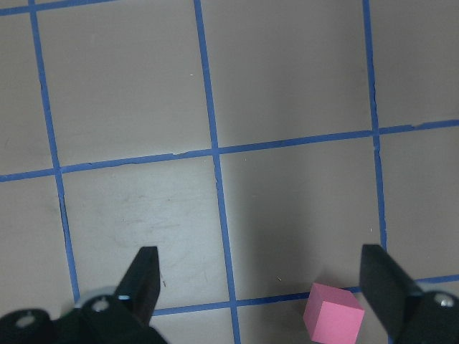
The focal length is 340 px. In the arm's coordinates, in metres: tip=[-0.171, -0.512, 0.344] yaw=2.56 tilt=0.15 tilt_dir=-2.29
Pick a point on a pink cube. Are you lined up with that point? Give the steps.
Pink cube: pixel (333, 312)
Spot straight below the gripper: (244, 182)
Offset right in the image ~ 0.119 m
Offset up in the image ~ -0.172 m
Image right, in the arm's axes = (cos(yaw), sin(yaw)) = (cos(2.56), sin(2.56)) = (-0.836, 0.549)
Image up, in the arm's axes = (-sin(yaw), cos(yaw)) = (-0.549, -0.836)
Move = offset right * image right + offset up * image up = 0.119 * (-0.836, 0.549) + (-0.172) * (-0.549, -0.836) = (-0.005, 0.209) m
New position = tip + move = (-0.171, -0.512) + (-0.005, 0.209) = (-0.176, -0.303) m
Distance to move = sqrt((-0.005)**2 + 0.209**2) = 0.209 m
Lined up (within 0.02 m)? 0.209 >= 0.02, so no
